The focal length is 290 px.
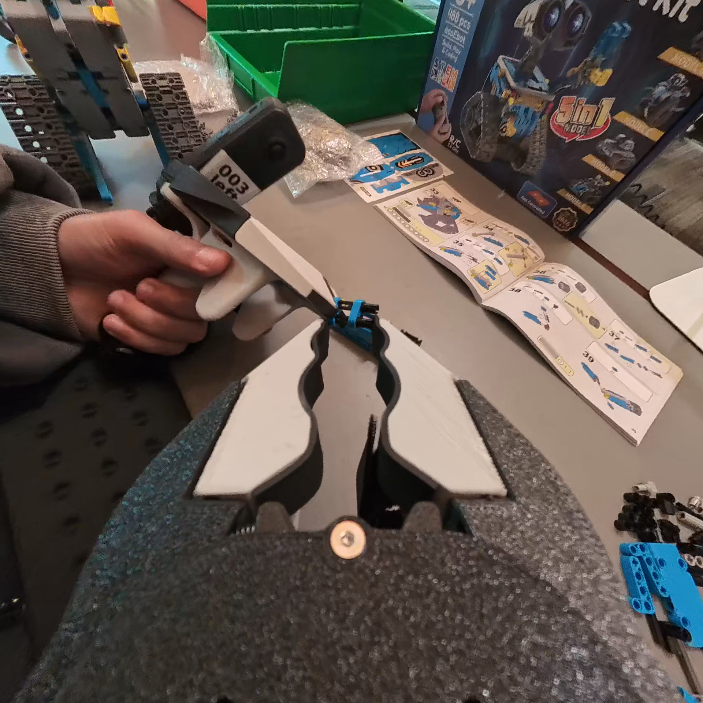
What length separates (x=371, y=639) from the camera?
0.134 feet

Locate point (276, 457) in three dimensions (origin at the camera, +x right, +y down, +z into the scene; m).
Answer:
(-0.018, 0.025, 0.070)

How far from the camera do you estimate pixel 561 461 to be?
0.246 meters

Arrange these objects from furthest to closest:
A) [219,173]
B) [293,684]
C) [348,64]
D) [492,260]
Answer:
1. [348,64]
2. [492,260]
3. [219,173]
4. [293,684]

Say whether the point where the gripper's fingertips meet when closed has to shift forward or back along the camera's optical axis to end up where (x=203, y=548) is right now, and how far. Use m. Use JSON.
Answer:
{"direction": "back", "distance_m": 0.102}

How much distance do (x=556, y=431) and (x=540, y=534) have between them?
0.826 ft

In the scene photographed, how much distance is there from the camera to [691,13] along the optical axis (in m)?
0.239

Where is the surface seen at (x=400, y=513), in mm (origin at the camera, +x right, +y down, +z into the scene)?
(34, 113, 206)

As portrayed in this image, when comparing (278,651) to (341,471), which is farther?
(341,471)

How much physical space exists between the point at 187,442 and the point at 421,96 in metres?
0.600

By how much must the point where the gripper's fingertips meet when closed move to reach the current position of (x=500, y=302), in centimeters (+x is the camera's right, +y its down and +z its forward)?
(15.9, -3.7, 16.0)

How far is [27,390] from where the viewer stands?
0.192 metres

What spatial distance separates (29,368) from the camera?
0.577ft

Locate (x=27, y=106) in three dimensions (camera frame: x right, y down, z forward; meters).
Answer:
(-0.284, -0.215, 0.259)

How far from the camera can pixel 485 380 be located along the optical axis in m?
0.274

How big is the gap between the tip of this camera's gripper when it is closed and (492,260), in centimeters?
25.9

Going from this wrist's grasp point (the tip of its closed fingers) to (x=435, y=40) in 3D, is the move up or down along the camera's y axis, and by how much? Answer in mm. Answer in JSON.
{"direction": "up", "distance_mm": 415}

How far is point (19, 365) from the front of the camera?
0.171m

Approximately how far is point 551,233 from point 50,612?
574 mm

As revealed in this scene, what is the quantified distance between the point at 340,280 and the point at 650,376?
33.3 cm

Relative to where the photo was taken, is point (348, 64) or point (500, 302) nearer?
point (500, 302)

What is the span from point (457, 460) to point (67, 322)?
23.1 cm

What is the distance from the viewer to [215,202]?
150 mm

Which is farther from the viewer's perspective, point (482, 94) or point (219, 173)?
point (482, 94)

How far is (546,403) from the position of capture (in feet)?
0.891

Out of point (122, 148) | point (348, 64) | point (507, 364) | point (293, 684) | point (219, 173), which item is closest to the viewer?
point (293, 684)

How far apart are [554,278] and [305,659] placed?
40.0 centimetres
